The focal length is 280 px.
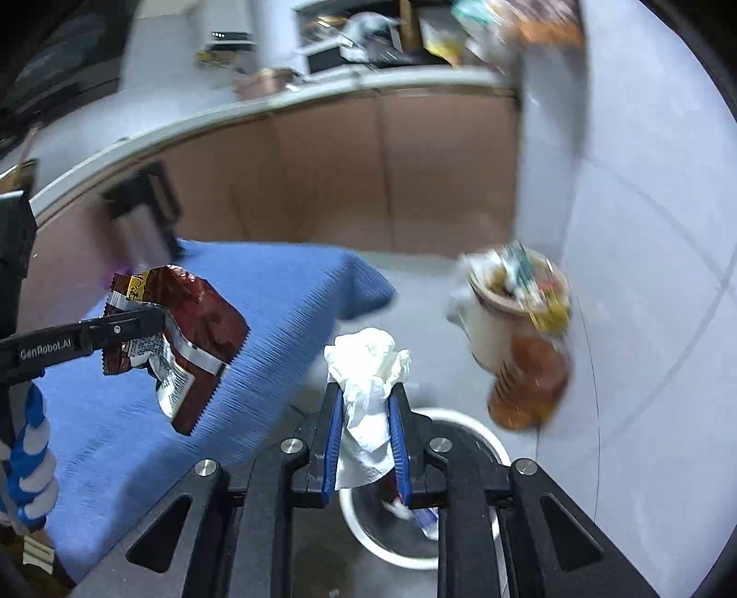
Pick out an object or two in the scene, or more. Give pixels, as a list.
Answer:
- wadded white tissue (369, 382)

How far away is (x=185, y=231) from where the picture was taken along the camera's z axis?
70.6 centimetres

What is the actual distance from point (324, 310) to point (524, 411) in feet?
1.66

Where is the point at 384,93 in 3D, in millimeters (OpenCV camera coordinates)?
(66, -726, 691)

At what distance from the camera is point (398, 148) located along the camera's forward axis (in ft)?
2.68

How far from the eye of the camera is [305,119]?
84.2cm

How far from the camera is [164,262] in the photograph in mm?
490

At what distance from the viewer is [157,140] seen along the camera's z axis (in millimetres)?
498

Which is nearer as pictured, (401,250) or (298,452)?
(298,452)

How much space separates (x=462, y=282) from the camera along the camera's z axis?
801 millimetres

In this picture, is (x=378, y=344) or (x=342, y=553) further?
(x=342, y=553)

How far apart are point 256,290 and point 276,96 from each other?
93.5cm

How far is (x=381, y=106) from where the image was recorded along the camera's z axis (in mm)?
730

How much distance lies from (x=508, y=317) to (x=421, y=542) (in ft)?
1.60

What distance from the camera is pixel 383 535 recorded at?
34.2 cm

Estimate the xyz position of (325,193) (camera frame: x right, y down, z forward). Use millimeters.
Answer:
(-154, -505, 1042)

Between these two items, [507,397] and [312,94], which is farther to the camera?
[312,94]

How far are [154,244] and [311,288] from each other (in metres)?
0.41
